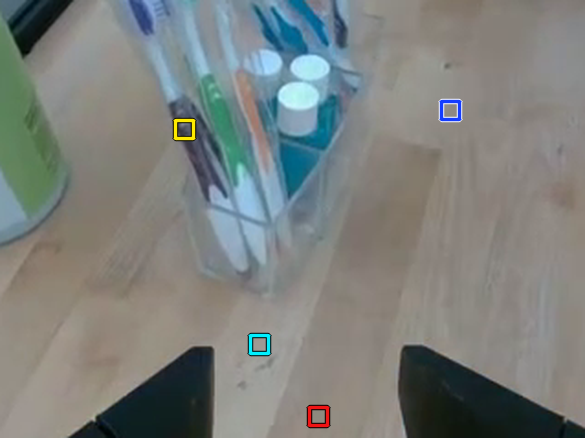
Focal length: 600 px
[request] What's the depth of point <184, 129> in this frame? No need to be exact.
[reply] 0.30m.
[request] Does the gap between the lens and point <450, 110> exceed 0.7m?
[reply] No.
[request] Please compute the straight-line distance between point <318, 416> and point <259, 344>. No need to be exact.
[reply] 0.05m.
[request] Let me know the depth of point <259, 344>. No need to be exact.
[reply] 0.34m.
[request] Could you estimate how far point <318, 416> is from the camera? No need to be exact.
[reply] 0.32m.
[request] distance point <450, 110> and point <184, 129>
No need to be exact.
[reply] 0.24m.
